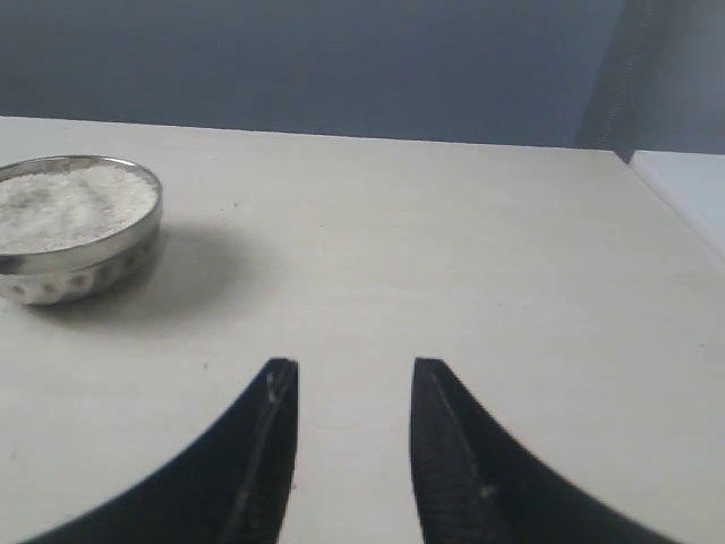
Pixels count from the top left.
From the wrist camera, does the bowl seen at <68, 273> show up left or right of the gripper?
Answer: To line up with the bowl seen at <68, 273>, the gripper must shift left.
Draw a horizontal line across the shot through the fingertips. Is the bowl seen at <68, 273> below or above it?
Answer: The bowl seen at <68, 273> appears above the fingertips in the shot.
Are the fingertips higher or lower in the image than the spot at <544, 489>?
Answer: In the image, the fingertips appear higher than the spot at <544, 489>.
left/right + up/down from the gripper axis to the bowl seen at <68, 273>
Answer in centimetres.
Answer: The in-plane displacement from the gripper axis to the bowl seen at <68, 273> amounts to 17.9 centimetres left and 6.6 centimetres down.
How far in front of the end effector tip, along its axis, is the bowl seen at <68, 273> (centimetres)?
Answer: The axial distance from the jaws to the bowl seen at <68, 273> is 22.4 centimetres.
